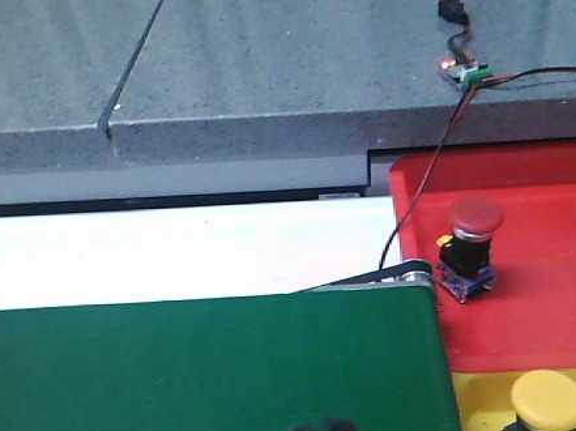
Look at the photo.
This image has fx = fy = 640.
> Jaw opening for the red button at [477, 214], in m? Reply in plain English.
In reality, the red button at [477, 214] is 0.036m wide.
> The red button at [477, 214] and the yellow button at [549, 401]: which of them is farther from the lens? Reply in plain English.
Between the red button at [477, 214] and the yellow button at [549, 401], the object deeper in the scene is the red button.
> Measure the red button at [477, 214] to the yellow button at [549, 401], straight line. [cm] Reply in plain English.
The segment joining the red button at [477, 214] and the yellow button at [549, 401] has a length of 16.0cm.
